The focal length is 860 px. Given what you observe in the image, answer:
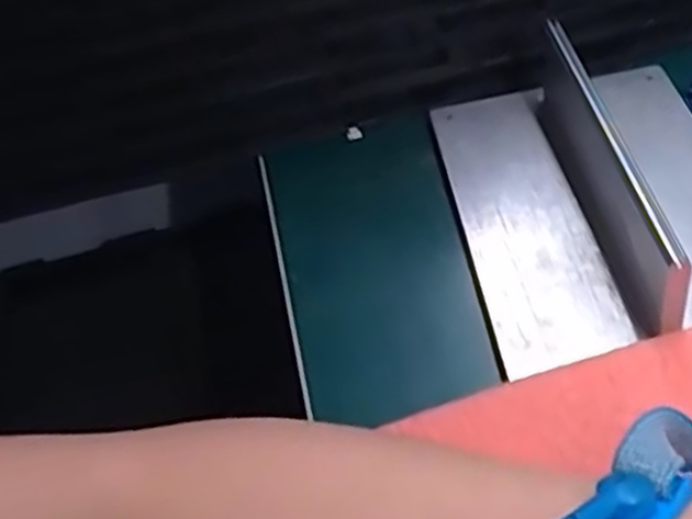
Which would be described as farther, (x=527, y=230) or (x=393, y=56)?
(x=393, y=56)

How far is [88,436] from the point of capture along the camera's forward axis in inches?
13.01

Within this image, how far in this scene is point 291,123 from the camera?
0.485m

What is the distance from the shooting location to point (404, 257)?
43.7 cm

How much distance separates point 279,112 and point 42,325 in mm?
635

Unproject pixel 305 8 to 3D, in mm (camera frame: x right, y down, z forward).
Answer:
(-20, -129, 434)

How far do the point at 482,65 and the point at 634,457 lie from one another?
28.5 centimetres

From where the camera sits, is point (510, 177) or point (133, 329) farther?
point (133, 329)

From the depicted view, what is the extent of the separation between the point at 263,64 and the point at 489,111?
0.127 metres

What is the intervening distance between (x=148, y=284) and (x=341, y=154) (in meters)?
0.556

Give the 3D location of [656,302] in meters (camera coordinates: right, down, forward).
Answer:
(0.125, 0.017, 0.335)

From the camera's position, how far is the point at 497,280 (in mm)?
402

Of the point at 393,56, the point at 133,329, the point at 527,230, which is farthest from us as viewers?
the point at 133,329

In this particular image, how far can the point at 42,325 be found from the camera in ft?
3.360

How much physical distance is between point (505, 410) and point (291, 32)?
0.227 metres

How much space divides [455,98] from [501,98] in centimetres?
3.0

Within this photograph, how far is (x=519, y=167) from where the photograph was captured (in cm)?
43.9

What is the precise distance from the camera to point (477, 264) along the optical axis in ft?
1.367

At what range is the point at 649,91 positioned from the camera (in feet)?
1.523

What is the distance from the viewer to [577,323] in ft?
1.214

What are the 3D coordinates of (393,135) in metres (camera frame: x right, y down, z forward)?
(0.028, -0.072, 0.491)

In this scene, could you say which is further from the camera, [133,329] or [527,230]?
[133,329]

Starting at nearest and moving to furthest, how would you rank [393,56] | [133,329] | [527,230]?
[527,230], [393,56], [133,329]
